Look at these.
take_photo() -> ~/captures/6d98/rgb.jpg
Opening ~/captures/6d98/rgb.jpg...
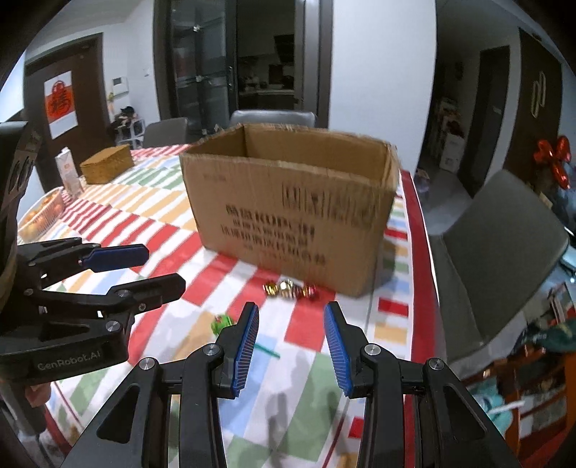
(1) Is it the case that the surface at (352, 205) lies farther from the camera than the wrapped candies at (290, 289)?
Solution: no
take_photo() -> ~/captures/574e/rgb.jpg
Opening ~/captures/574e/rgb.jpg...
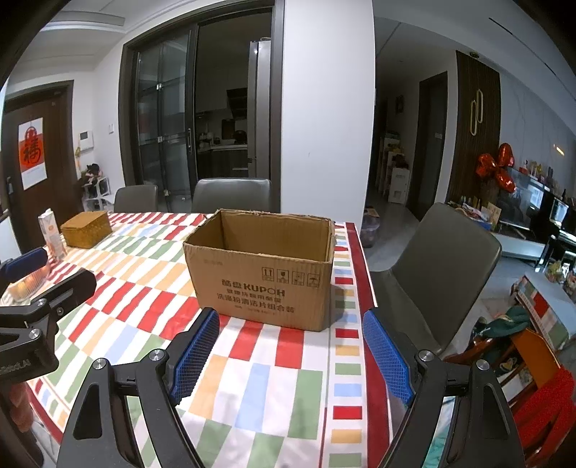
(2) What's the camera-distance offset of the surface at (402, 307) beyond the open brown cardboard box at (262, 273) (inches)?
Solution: 16.7
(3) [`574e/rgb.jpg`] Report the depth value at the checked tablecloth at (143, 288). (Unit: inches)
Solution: 17.2
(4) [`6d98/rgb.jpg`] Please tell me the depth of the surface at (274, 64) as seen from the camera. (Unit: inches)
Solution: 109.2
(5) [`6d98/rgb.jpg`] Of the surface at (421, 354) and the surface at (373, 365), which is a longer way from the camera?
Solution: surface at (421, 354)
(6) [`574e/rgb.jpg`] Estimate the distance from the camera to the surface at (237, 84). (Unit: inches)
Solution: 112.1
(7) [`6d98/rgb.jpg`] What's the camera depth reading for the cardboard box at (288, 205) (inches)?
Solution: 7.9
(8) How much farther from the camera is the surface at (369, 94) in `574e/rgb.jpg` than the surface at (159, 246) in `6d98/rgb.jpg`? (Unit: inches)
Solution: 30.3
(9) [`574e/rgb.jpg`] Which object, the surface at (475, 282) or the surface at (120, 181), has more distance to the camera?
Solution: surface at (120, 181)
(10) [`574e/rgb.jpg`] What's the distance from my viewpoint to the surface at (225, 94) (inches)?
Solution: 116.5
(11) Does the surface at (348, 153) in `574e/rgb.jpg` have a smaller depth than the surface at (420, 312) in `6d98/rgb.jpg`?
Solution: no
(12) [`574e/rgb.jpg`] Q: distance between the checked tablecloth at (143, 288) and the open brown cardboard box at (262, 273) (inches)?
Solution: 13.3
